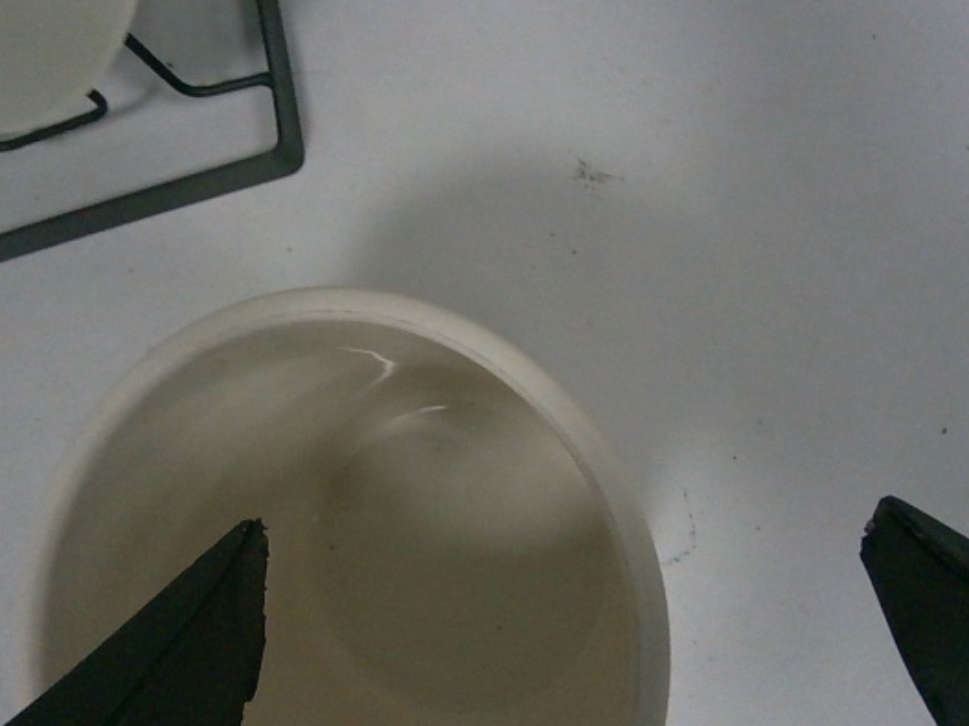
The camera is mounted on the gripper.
how far left-right is the cup @ (x=467, y=603) relative to the hand
0.010 metres to the left

Camera-to-cup @ (x=467, y=603) range?
0.178 metres

Where does the cup @ (x=467, y=603) lie vertically with respect to the gripper's line of approach, according to the wrist camera?
0.071 metres down

